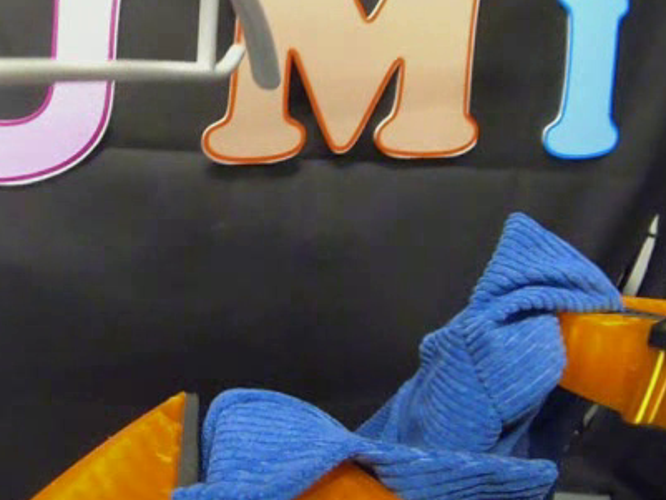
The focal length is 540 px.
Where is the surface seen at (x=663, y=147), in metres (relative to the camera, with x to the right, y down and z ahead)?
(0.503, -0.140, 0.670)

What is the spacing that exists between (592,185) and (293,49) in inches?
18.43

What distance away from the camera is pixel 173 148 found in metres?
0.510

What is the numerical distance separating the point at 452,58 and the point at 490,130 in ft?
0.378

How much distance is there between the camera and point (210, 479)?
100 millimetres

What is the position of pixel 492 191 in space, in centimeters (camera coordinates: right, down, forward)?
(20.8, -7.7, 66.3)

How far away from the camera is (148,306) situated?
0.558 metres

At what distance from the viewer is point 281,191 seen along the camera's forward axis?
55.9 centimetres

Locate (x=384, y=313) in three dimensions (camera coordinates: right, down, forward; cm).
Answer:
(6.7, 9.1, 67.0)

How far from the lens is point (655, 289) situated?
71.5 centimetres

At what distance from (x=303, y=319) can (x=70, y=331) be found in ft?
0.883

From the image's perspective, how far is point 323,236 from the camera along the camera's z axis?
0.595 m

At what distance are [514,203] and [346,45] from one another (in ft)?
1.081

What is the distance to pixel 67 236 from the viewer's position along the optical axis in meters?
0.502

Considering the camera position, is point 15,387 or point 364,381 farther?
point 364,381

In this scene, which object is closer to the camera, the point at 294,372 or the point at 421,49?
the point at 421,49

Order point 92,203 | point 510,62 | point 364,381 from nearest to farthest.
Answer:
point 92,203 → point 510,62 → point 364,381

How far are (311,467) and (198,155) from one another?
464 mm

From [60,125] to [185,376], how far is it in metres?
0.359

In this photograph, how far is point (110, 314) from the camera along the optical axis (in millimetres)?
547

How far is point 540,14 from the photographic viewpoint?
0.595 m

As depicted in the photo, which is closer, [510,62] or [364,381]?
[510,62]

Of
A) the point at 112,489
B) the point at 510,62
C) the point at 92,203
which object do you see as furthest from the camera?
the point at 510,62
